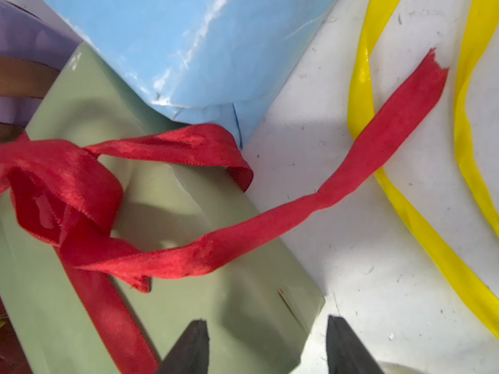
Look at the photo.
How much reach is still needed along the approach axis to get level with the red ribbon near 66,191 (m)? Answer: About 0.023 m along the axis.
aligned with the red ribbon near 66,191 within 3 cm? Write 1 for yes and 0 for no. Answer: 0
